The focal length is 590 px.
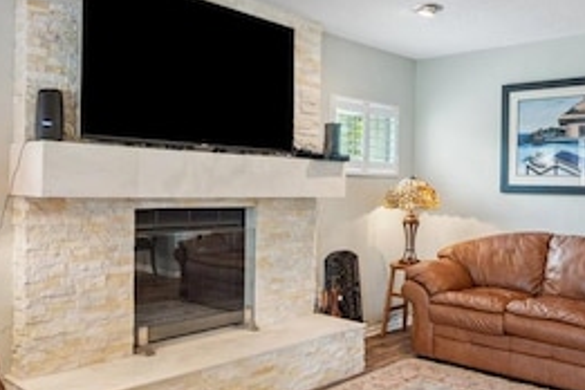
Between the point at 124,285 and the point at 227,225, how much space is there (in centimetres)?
82

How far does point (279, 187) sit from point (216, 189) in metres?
0.51

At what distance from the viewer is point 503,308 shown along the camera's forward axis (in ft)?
12.7

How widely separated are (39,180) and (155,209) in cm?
78

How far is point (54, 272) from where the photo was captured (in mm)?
3028

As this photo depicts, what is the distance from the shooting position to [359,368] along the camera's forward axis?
395 cm

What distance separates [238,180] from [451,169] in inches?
96.6

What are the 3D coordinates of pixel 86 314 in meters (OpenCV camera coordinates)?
(-1.06, 0.62, 3.14)

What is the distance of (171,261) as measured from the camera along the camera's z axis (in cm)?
362

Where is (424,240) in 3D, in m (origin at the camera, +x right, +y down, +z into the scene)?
(1.26, 0.43, 5.43)

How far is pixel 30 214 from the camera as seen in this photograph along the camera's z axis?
9.68 ft

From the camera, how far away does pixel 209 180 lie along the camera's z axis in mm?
3442

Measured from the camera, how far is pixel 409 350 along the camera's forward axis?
14.7 ft

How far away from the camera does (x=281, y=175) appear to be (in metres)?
3.84

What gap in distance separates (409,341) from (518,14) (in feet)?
8.70

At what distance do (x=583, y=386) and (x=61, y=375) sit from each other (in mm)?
2985

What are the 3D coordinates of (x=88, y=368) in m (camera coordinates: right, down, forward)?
(-1.03, 0.89, 3.08)

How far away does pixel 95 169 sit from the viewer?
295cm
